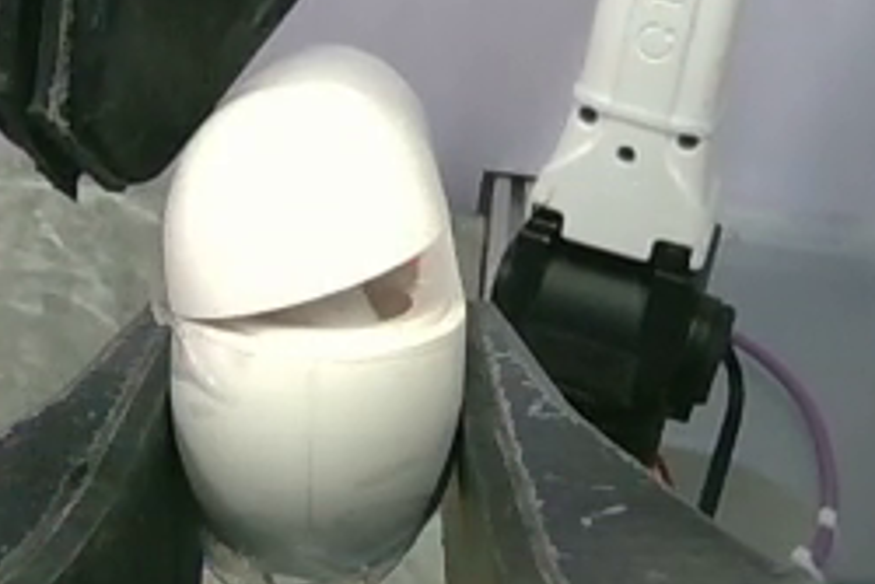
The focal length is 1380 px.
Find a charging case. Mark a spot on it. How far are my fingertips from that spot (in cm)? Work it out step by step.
Where the fingertips would meet: at (336, 326), depth ≈ 14.9 cm
Charging case: at (313, 295), depth ≈ 10.7 cm
Forward = object depth − fingertip depth = 10.7 − 14.9 = -4.2 cm
Right of the fingertips ≈ 0.0 cm
Down from the fingertips ≈ -0.7 cm
Distance = √(forward² + right² + down²) = √((-4.2)² + 0.0² + (-0.7)²) = 4.3 cm
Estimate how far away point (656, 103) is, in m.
0.466
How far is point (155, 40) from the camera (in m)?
0.115
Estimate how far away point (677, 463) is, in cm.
61.6
